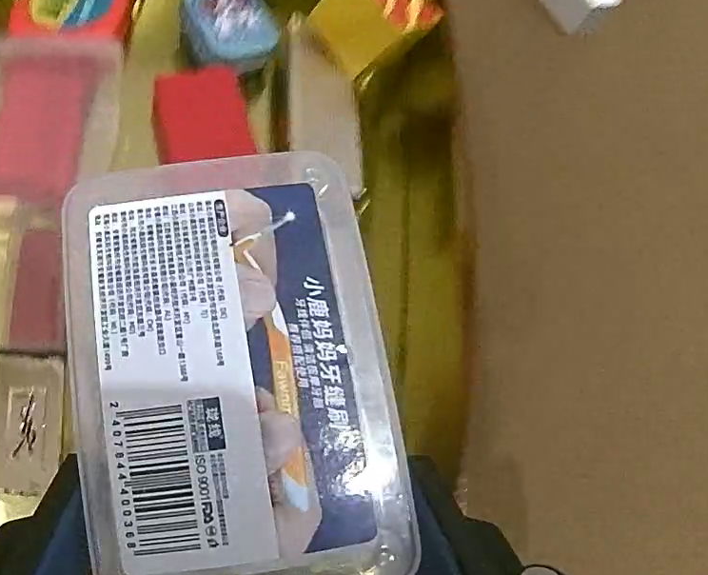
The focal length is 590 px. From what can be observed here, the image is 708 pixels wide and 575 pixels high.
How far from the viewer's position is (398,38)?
0.610 ft

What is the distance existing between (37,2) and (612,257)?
0.242 meters

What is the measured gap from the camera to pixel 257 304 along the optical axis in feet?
0.323

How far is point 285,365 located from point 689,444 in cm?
20.6

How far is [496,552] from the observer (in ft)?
0.279

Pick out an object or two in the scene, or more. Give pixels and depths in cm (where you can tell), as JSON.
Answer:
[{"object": "gold tray", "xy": [431, 280]}, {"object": "red insert", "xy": [41, 118], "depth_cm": 15.6}, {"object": "clear plastic box", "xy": [236, 385]}, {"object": "small blue tin", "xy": [231, 20], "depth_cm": 18.5}, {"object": "yellow box", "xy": [376, 15], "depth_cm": 18.5}, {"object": "tan table", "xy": [655, 261], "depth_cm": 24.1}]

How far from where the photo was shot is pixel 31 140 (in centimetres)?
15.4

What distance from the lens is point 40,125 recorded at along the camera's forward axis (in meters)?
0.156

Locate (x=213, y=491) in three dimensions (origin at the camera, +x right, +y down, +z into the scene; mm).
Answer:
(-21, 32, 86)

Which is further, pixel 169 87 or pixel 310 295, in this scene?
pixel 169 87

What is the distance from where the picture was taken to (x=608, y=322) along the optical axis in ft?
0.722

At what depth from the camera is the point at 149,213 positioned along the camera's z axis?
0.329 feet

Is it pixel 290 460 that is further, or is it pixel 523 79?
pixel 523 79

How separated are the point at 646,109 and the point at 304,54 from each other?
0.192 metres

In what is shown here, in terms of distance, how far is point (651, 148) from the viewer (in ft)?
0.879

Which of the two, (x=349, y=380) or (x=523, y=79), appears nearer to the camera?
(x=349, y=380)

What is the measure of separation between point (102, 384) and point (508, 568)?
0.072 m

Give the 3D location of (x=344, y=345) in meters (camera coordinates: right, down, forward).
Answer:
(-0.001, 0.010, 0.100)
